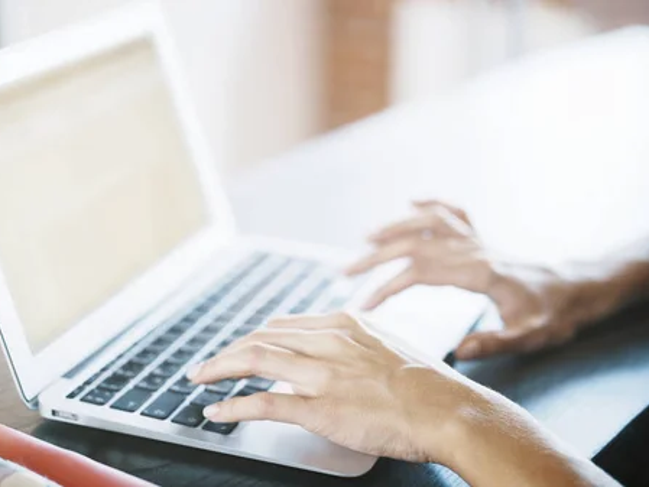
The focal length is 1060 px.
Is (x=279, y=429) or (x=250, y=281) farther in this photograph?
(x=250, y=281)

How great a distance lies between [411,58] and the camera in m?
3.42

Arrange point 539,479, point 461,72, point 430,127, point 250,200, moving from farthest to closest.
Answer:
point 461,72 > point 430,127 > point 250,200 > point 539,479

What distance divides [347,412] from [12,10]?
1.95 metres

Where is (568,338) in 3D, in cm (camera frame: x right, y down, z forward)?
(22, 9, 97)

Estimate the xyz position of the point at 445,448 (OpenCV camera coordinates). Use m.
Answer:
(0.08, 0.14, 0.73)

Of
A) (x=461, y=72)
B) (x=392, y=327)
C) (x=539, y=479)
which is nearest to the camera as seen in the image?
(x=539, y=479)

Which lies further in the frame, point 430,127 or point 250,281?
point 430,127

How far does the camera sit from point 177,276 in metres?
1.01

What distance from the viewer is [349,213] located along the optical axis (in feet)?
4.18

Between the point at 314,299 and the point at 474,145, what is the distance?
587 millimetres

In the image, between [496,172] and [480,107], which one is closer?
[496,172]

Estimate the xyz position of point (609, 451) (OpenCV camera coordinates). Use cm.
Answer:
(22, 16, 81)

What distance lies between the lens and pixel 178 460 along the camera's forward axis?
2.48ft

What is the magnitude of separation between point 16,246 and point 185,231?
25 cm

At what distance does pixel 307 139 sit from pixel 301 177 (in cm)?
230

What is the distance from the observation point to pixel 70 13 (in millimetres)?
2606

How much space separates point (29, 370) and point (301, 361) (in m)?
0.20

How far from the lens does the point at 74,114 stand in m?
0.91

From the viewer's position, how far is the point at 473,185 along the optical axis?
4.46 feet

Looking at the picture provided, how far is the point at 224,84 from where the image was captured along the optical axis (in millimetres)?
3204

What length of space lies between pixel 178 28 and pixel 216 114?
0.33m

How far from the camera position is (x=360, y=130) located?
158 centimetres
